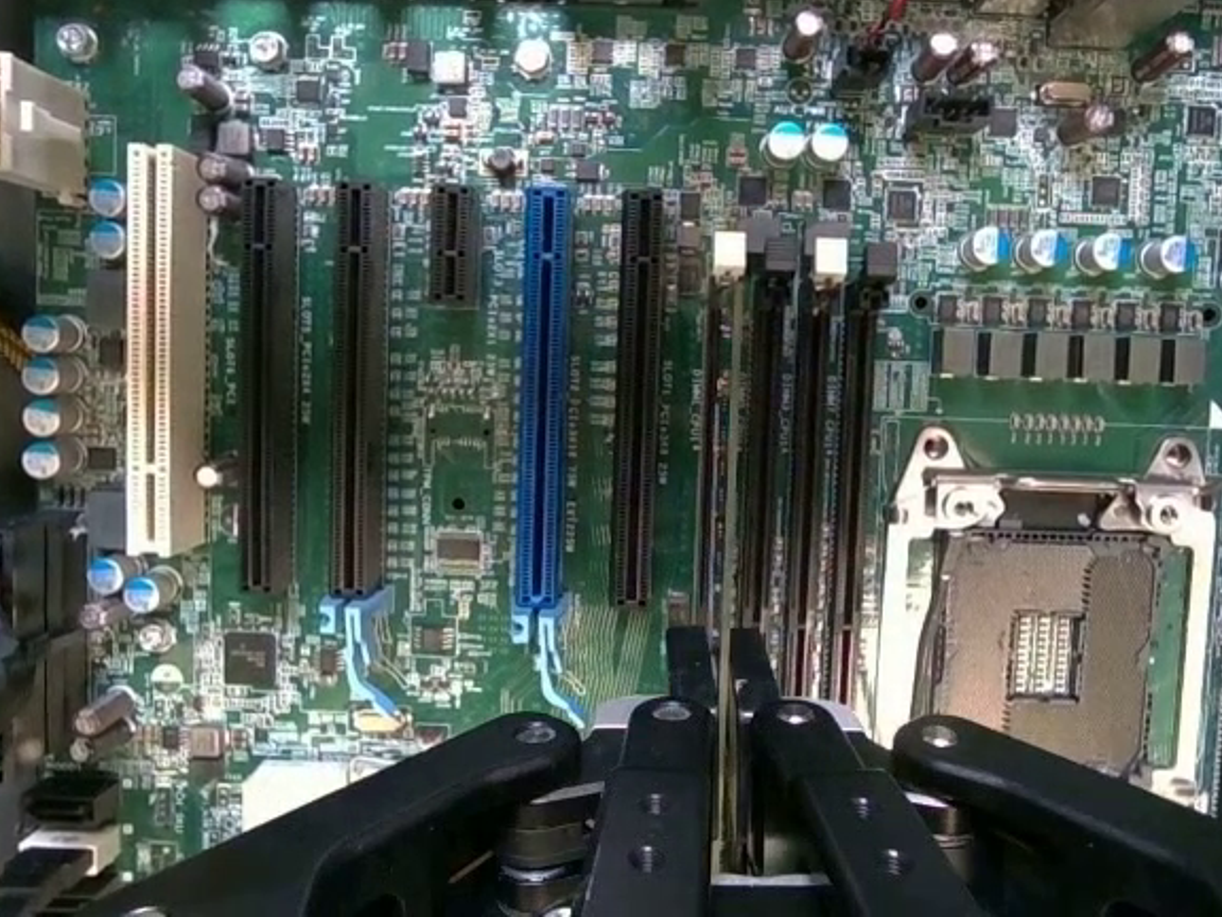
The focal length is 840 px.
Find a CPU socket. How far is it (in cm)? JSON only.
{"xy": [1055, 642], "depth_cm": 19.1}
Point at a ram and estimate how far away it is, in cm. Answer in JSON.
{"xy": [726, 431], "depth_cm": 18.7}
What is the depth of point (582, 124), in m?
0.186
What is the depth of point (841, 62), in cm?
17.6
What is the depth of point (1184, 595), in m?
0.192
